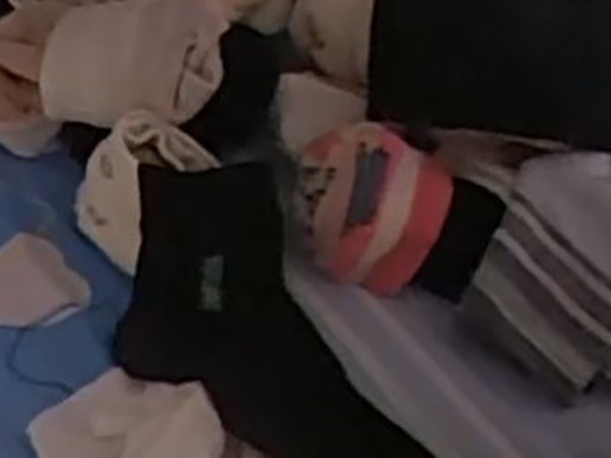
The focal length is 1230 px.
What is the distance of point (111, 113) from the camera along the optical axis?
2.035 ft

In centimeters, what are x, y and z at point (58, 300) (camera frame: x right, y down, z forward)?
(-12.4, 3.6, 61.2)

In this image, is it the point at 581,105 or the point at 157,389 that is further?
the point at 581,105

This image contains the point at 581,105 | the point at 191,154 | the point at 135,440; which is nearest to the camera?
the point at 135,440

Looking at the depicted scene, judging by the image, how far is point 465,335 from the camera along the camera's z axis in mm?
619

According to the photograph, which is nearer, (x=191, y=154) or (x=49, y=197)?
(x=191, y=154)

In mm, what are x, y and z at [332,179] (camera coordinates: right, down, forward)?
(13, -25, 610)

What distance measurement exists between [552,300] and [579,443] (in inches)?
2.80

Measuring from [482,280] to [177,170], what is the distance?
6.29 inches

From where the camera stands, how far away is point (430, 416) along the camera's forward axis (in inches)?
23.20

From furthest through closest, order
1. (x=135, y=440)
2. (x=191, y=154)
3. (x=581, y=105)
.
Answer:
1. (x=581, y=105)
2. (x=191, y=154)
3. (x=135, y=440)

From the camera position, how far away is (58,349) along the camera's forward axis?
0.589 metres

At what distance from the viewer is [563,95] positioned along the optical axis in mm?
666

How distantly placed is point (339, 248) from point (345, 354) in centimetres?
5.3

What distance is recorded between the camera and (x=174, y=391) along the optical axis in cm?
56.0

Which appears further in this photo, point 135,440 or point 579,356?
point 579,356

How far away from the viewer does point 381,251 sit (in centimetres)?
62.1

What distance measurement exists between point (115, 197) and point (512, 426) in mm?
224

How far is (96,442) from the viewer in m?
0.562

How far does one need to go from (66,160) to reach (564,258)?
277 mm

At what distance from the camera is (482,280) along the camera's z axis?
609mm

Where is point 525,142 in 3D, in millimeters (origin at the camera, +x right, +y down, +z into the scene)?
(115, -45, 642)

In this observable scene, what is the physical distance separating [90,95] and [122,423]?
16.9 cm
